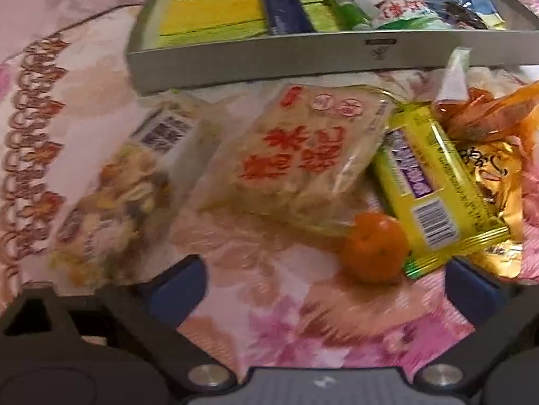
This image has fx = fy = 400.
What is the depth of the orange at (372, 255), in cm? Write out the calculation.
Physical size ≈ 3.4 cm
Edge pixels: (361, 281), (390, 216)
Apparent size = √((390 - 361)² + (281 - 216)²) = 71 px
Distance from the camera = focal length · physical size / apparent size = 400 · 3.4 / 71 = 19.2 cm
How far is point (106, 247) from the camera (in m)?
0.16
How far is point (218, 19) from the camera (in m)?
0.35
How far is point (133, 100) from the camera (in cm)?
26.5
